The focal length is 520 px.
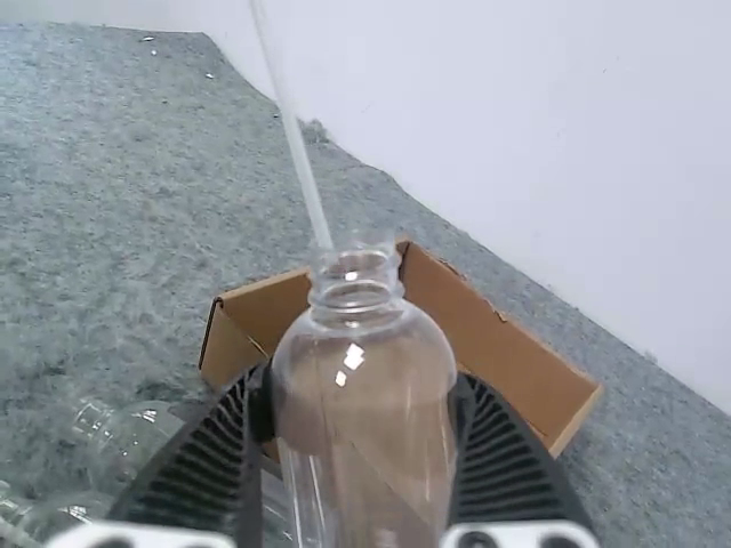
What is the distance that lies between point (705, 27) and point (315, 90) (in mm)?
359

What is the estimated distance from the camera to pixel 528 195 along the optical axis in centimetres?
47.8

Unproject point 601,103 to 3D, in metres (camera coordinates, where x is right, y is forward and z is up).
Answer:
(0.193, 0.418, 0.136)

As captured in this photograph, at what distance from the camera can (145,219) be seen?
35.3 cm

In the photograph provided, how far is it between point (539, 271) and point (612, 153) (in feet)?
0.40

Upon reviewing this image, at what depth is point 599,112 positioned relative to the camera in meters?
0.42

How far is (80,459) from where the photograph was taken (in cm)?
21.7

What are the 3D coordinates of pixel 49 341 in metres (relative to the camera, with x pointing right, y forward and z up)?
(-0.153, 0.255, -0.034)

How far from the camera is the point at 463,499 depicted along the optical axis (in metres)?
0.09

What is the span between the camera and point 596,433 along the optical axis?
349 millimetres

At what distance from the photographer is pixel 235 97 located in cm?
56.0

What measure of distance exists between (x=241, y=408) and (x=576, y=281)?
0.43 metres

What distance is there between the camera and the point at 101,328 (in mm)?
272

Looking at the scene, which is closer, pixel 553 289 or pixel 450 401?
pixel 450 401

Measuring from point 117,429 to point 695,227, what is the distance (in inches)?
16.67

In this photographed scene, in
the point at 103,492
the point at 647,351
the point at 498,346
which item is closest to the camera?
the point at 103,492

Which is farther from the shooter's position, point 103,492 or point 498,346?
point 498,346

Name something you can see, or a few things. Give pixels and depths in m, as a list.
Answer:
- bottle [360, 354]: 0.113 m
